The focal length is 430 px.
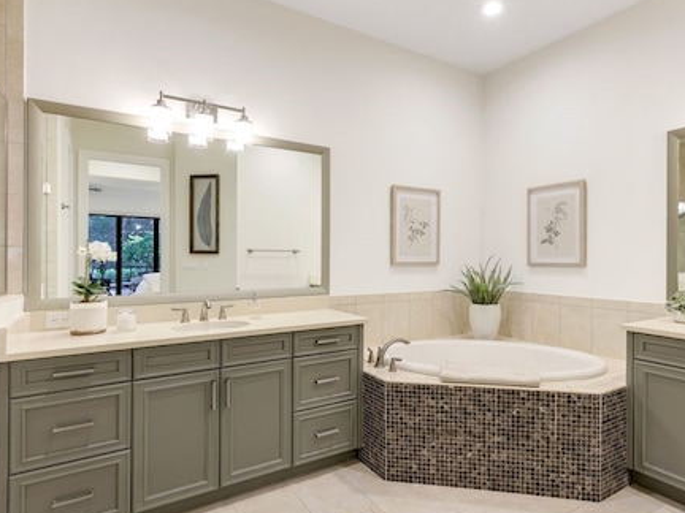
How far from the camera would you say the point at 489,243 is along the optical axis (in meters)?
3.87

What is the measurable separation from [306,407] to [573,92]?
2973mm

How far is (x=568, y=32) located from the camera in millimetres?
3138

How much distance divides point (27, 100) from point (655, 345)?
3.53m

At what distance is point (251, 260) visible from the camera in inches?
117

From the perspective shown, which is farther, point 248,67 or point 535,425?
point 248,67

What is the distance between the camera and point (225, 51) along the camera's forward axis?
2865 millimetres

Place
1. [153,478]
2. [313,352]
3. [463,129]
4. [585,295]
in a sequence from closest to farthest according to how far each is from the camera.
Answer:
1. [153,478]
2. [313,352]
3. [585,295]
4. [463,129]

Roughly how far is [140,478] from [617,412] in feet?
8.09

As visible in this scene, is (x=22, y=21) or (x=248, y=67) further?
(x=248, y=67)

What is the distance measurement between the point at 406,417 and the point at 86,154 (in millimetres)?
2313

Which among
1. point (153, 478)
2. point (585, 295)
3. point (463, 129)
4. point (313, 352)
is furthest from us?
point (463, 129)

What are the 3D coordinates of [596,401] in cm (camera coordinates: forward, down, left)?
(217, 77, -136)

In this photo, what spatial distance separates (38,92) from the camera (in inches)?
94.3

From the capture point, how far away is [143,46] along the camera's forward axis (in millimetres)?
2644

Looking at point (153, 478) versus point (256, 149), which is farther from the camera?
point (256, 149)

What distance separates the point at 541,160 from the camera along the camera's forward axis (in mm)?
3395

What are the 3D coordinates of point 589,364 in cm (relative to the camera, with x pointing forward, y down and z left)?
(269, 71, -163)

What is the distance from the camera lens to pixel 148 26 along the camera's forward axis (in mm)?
2657

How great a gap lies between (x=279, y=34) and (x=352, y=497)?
9.72 ft

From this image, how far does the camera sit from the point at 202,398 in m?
2.27

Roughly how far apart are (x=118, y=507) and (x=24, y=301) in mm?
1105

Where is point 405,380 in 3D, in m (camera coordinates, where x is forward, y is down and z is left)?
(2.50, 0.72, -0.38)
